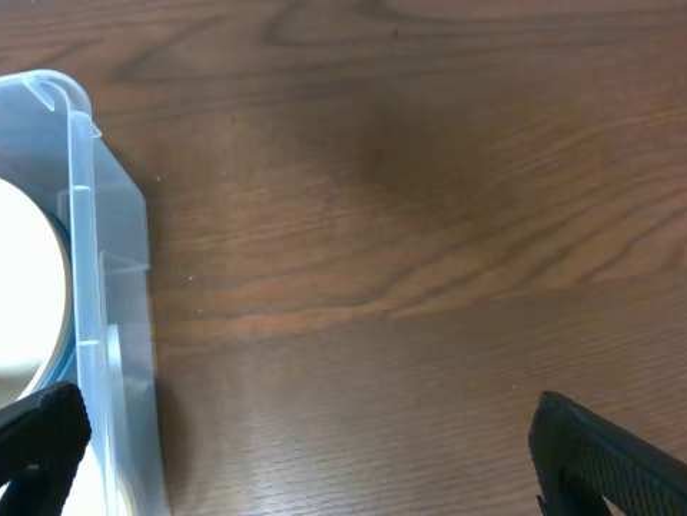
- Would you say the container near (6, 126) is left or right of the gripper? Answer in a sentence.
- Compared with the jaws, the container near (6, 126) is off to the left.
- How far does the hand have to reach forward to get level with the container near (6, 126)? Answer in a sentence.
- Projected onto the approach axis, the distance from the fingertips to the container near (6, 126) comes to 21.8 cm.
